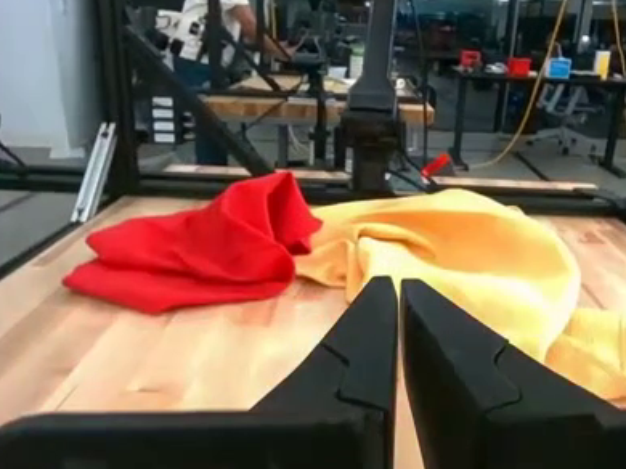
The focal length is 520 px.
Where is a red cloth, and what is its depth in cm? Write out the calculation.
Pixel: (207, 254)
Endpoints: (93, 295), (315, 218)
Apparent size = sqrt((315 - 93)^2 + (295 - 218)^2) = 235 px
Physical size ≈ 23.6 cm
Depth = focal length * physical size / apparent size = 520 * 23.6 / 235 = 52.2 cm
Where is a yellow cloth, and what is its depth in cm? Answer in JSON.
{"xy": [456, 241], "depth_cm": 57.4}
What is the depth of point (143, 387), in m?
0.374
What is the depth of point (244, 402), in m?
0.366
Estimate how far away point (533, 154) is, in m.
4.971
